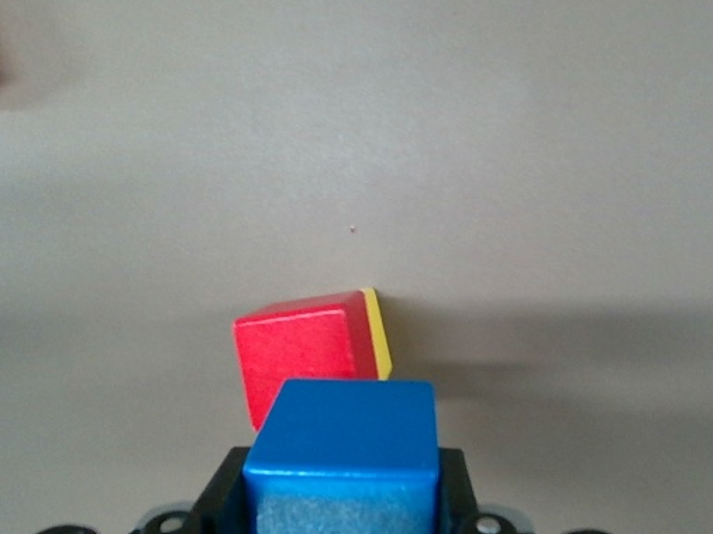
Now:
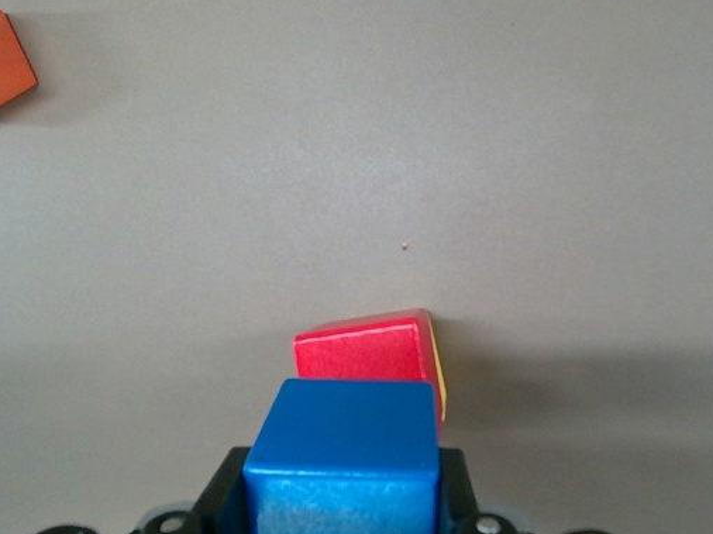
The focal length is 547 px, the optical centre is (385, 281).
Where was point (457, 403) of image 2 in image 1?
[402, 376]
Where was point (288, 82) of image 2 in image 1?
[240, 69]
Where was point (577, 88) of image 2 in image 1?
[515, 76]
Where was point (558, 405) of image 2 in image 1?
[495, 377]
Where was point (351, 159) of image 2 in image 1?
[302, 145]
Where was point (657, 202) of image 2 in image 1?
[589, 187]
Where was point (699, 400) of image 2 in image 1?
[625, 373]
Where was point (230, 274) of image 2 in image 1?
[189, 254]
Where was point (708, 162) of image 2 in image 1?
[638, 150]
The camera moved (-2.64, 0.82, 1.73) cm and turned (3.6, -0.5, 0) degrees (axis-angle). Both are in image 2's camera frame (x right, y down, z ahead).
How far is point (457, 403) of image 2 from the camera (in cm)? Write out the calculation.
Match in image 1: (402, 376)
Lens distortion: small
With the camera's turn undone = (402, 376) rotated by (-3.6, 0.5, 0) degrees = (407, 412)
Disparity in x = 407 − 457 = -50 px
Pixels from centre = 407 − 385 = 22 px
Depth = (focal length × move right − pixels from centre × move ahead) / disparity = (547 × (-2.64) − 22 × 1.73) / (-50) = (-1444.08 − 38.06) / (-50) = -1482.14 / (-50) = 29.6 cm
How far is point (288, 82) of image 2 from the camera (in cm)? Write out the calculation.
Match in image 1: (240, 69)
Lens distortion: small
With the camera's turn undone = (240, 69) rotated by (-3.6, 0.5, 0) degrees = (248, 108)
Disparity in x = 248 − 288 = -40 px
Pixels from centre = 248 − 385 = -137 px
Depth = (focal length × move right − pixels from centre × move ahead) / disparity = (547 × (-2.64) − (-137) × 1.73) / (-40) = (-1444.08 − (-237.01)) / (-40) = -1207.07 / (-40) = 30.2 cm
